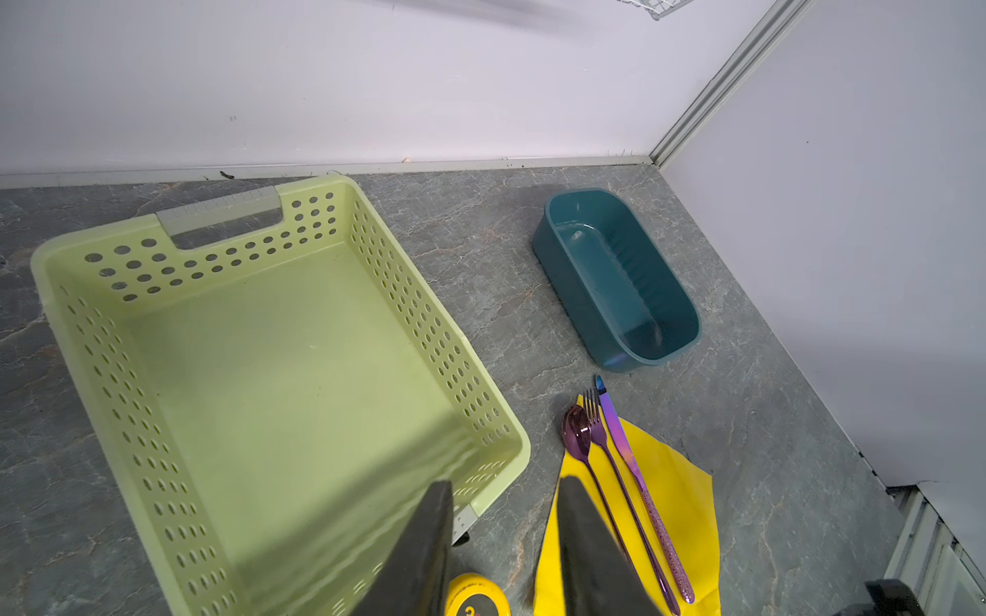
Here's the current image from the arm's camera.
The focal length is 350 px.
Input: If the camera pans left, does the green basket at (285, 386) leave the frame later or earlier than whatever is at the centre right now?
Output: Later.
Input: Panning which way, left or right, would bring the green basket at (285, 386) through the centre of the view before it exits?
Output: Left.
